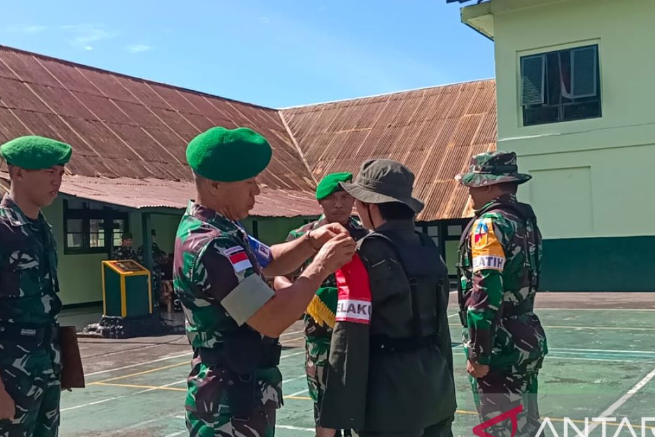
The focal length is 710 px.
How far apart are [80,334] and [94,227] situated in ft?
15.0

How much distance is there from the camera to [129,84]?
2038 centimetres

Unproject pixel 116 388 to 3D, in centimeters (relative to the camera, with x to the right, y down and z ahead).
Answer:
(-225, 181, 756)

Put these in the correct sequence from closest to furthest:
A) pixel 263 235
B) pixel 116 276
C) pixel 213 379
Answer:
pixel 213 379, pixel 116 276, pixel 263 235

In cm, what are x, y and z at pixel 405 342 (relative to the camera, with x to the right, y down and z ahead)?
(29, 46, 263)

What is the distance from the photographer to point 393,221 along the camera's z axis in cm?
277

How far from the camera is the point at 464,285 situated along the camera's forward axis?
364cm

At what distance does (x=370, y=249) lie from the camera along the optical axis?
264cm

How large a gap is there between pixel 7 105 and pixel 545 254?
13.0 meters

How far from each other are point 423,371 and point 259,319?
70cm

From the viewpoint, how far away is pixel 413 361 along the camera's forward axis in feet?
8.56

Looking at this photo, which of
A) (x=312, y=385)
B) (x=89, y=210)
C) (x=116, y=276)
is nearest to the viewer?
(x=312, y=385)

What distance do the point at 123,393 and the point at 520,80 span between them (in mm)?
13973

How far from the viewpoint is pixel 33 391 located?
2.99 m

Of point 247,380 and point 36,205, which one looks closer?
point 247,380

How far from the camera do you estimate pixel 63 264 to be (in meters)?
15.5

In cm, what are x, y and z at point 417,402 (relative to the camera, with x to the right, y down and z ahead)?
(33, 67, 257)

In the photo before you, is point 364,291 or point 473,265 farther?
point 473,265

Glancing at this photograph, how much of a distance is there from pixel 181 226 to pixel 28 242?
3.19 ft

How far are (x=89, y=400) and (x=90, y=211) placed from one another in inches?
389

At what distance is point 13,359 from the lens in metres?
2.95

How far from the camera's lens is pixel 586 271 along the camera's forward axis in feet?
57.1
